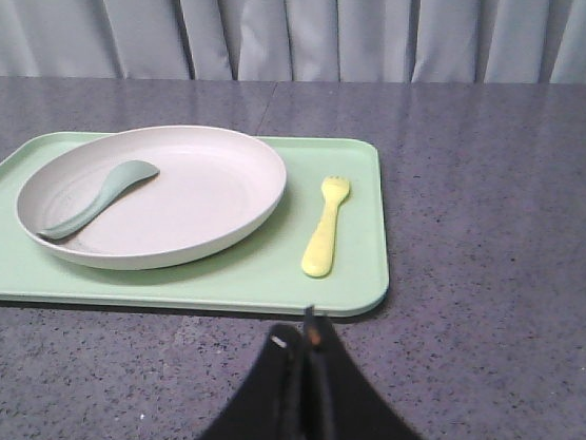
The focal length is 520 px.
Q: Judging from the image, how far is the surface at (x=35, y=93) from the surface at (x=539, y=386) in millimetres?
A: Going straight from the surface at (x=35, y=93) to the surface at (x=539, y=386) covers 727 mm.
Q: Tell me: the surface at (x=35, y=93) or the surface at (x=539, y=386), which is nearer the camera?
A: Of the surface at (x=539, y=386) and the surface at (x=35, y=93), the one nearer the lens is the surface at (x=539, y=386).
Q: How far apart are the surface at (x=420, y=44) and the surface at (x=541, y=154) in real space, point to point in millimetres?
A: The segment joining the surface at (x=420, y=44) and the surface at (x=541, y=154) has a length of 267 mm.
